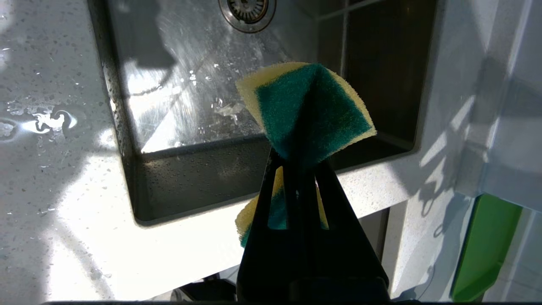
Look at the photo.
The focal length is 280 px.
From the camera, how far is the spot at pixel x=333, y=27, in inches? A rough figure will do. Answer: approximately 24 inches
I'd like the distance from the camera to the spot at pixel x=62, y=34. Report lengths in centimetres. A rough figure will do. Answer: approximately 23 centimetres
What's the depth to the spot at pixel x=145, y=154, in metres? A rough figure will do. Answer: approximately 0.48 metres
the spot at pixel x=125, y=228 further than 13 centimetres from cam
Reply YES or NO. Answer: YES
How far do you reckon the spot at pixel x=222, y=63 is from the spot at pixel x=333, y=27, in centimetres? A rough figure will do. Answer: approximately 27 centimetres
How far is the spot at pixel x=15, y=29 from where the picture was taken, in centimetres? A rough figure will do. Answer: approximately 22 centimetres
